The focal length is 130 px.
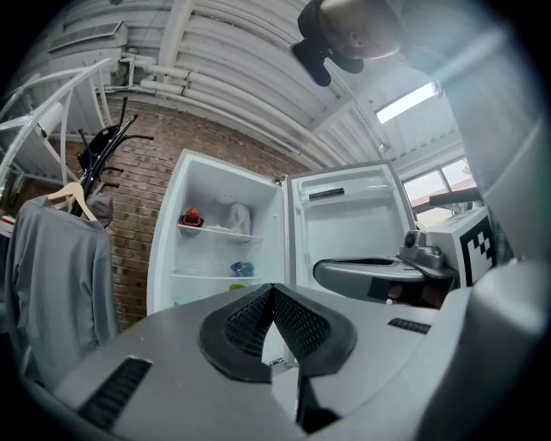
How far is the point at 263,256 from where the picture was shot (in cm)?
64.4

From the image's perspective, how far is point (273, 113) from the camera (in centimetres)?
112.9

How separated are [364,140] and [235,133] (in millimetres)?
2060

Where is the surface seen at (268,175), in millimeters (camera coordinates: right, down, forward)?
(-59, -500, 1417)

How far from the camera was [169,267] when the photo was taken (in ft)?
1.257

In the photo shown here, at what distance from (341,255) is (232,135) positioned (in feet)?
5.057

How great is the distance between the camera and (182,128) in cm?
94.6

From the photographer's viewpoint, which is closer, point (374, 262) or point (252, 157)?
point (374, 262)

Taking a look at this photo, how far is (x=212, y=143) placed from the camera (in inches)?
43.32

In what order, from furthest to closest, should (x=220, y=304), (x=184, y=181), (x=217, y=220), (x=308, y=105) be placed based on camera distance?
(x=308, y=105), (x=217, y=220), (x=184, y=181), (x=220, y=304)

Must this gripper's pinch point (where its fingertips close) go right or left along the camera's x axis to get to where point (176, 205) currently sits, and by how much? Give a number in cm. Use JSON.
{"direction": "left", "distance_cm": 34.1}

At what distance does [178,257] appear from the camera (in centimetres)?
62.9

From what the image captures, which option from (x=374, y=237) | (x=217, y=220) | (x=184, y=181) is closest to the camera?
(x=374, y=237)

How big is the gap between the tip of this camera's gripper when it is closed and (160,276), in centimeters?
38.3

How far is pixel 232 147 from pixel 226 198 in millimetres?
869

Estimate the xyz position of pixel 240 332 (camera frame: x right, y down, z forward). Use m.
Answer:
(-0.020, 0.069, 0.063)

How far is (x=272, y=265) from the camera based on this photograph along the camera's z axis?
566 mm

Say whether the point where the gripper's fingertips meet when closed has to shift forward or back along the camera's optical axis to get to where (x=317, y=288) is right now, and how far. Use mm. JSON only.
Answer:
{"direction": "forward", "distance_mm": 288}

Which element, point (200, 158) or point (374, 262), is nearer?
point (374, 262)

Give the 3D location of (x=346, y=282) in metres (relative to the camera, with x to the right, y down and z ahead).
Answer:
(0.065, 0.056, 0.100)

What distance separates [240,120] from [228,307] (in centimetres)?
160.9

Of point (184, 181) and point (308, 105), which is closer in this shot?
point (184, 181)

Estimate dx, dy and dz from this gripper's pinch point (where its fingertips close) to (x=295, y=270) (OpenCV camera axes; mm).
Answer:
(72, 131, 333)

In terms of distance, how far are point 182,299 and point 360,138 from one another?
111.56 inches

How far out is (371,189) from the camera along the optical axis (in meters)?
0.391

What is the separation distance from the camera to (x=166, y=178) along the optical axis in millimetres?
800

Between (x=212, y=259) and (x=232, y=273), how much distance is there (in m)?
0.154
